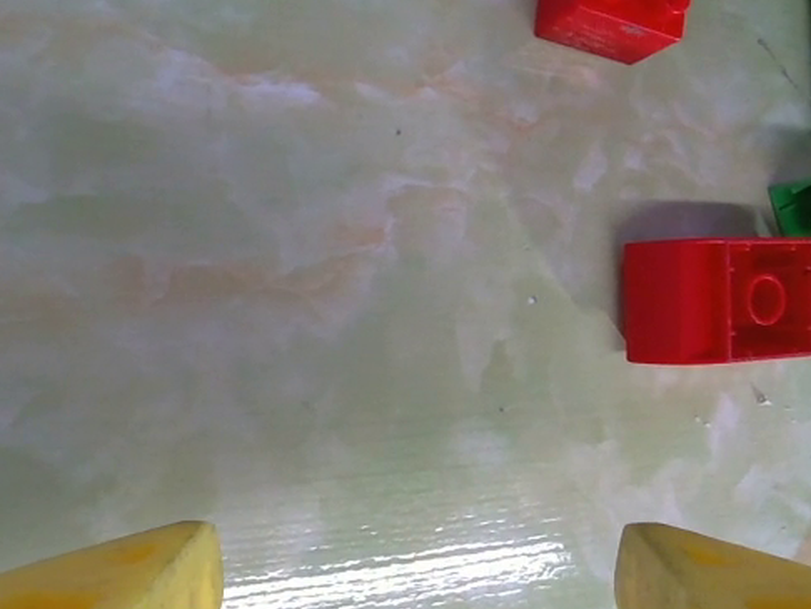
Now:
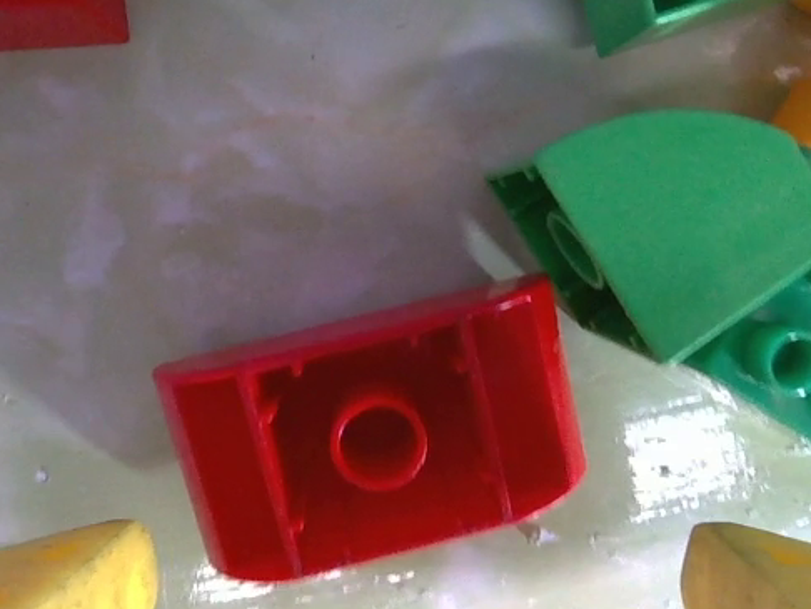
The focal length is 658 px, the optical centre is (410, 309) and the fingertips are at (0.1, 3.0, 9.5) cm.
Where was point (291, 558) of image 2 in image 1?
[729, 346]
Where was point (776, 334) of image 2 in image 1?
out of view
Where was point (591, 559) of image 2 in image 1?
[784, 421]
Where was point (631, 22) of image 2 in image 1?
out of view
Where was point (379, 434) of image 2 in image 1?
[763, 296]
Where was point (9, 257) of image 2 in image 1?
[547, 162]
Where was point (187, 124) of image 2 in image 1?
[648, 117]
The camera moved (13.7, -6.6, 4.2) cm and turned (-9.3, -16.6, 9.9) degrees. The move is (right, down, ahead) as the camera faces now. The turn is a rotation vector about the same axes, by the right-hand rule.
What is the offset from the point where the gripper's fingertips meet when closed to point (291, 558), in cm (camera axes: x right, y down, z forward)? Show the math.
Match in image 1: (729, 346)
Lens distortion: small
Corrected for the turn = (729, 346) rotated by (9.3, 16.6, -9.9) degrees = (1010, 147)
Shift in x = 1010 − 291 = 719 px
Pixels from centre = 1010 − 410 = 600 px
Depth = (focal length × move right − pixels from centre × move ahead) / shift = (658 × 13.7 − 600 × 4.2) / 719 = (9014.6 − 2520) / 719 = 6494.6 / 719 = 9.0 cm
Right of the camera = (x − centre x) × depth / focal length = (291 − 410) × 9.0 / 658 = -1.6 cm
Down from the camera = (y − centre y) × depth / focal length = (558 − 309) × 9.0 / 658 = 3.4 cm
Offset = (right, down, depth) − fingertips = (-1.6, 3.4, 9.0) − (0.1, 3.0, 9.5) = (-1.7, 0.4, -0.5) cm
Would the fingertips close on that exact spot? yes
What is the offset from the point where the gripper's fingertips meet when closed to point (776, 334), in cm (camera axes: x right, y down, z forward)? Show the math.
Match in image 1: out of view, so can't triangulate
Depth ≈ 9.1 cm
Right of the camera = (x − centre x) × depth / focal length = (776 − 410) × 9.1 / 658 = 5.1 cm
Down from the camera = (y − centre y) × depth / focal length = (334 − 309) × 9.1 / 658 = 0.3 cm
Offset = (right, down, depth) − fingertips = (5.1, 0.3, 9.1) − (0.1, 3.0, 9.5) = (5.0, -2.7, -0.4) cm
Would the fingertips close on that exact spot? no
